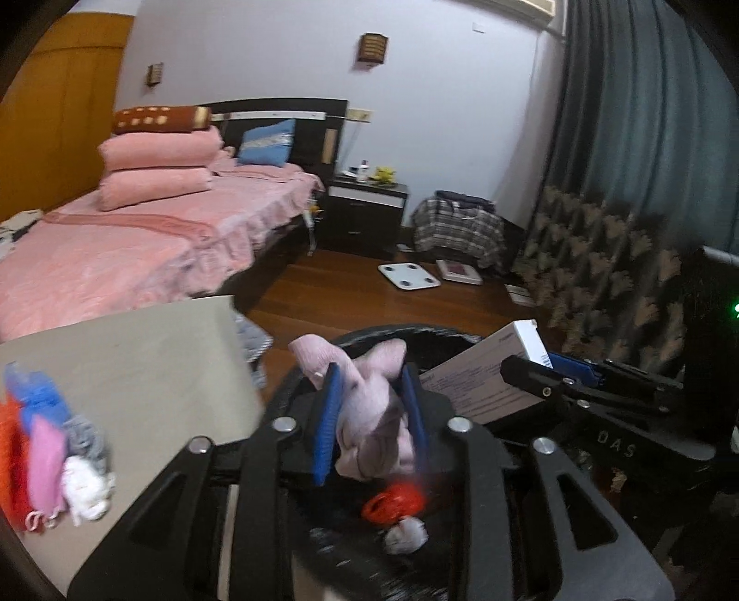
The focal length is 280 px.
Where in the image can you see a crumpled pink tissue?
(370, 407)

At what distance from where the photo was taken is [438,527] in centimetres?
26.7

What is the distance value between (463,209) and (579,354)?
1.142m

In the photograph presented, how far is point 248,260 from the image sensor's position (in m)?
1.009

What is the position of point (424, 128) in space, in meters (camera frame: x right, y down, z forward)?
(0.371, -1.239, 1.709)

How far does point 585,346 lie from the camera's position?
1.028m

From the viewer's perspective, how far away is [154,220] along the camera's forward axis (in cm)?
75.8

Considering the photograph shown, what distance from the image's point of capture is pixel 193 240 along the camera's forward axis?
28.44 inches

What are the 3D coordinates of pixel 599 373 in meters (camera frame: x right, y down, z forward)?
(0.150, 0.046, 0.138)

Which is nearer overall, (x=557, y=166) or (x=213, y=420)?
(x=213, y=420)

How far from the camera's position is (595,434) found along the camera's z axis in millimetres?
76

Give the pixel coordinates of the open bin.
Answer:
(462, 332)

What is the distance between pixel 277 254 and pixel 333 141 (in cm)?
102.5

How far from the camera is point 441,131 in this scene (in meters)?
1.706

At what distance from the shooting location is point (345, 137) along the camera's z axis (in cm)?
179.6

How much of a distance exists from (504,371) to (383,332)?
0.214m

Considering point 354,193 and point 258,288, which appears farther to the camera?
point 354,193

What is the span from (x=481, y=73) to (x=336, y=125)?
3.783 ft

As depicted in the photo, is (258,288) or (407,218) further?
(407,218)
